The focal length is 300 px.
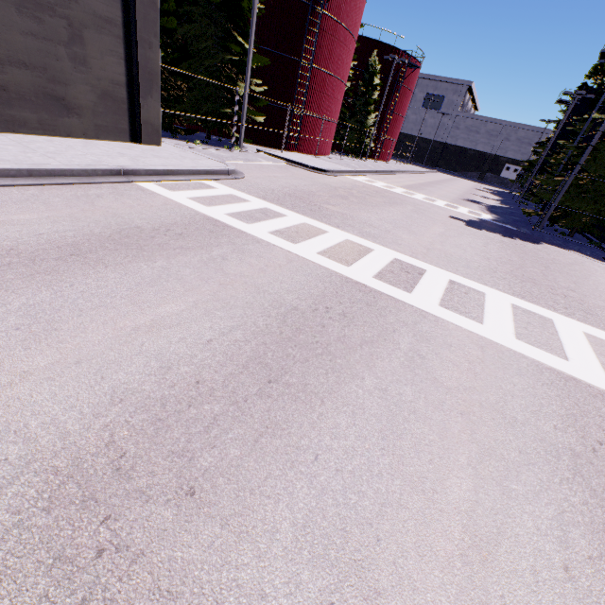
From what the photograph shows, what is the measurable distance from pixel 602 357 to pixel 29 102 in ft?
52.2

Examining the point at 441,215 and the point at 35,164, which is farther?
the point at 441,215

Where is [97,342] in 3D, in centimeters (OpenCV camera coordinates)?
(-219, 43, 323)

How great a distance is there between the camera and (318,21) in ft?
69.5

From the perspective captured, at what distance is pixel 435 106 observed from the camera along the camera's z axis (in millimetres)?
63156

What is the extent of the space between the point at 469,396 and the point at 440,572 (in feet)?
7.03

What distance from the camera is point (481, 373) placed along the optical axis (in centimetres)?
428

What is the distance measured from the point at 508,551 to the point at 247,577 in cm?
200

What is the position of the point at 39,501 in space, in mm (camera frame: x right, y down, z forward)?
(-1719, 1299, 1975)

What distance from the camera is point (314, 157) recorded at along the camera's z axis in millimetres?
26016

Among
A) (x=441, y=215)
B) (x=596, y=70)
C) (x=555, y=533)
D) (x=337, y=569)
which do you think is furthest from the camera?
(x=596, y=70)

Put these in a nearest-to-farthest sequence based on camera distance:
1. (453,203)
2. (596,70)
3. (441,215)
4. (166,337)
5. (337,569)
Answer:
(337,569) → (166,337) → (441,215) → (453,203) → (596,70)

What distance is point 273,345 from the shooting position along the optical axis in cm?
382

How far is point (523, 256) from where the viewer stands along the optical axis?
1128cm

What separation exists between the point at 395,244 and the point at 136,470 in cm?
834

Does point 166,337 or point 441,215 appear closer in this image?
point 166,337

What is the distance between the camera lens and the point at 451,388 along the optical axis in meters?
3.85

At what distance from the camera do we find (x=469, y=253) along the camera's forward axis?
9.90m

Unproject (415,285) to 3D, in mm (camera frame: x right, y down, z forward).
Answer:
(2439, -357, 6531)

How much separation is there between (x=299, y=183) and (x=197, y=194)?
21.0 ft

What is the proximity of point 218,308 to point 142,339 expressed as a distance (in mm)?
1098

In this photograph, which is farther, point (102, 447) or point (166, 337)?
point (166, 337)

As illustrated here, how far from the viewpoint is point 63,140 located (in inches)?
391
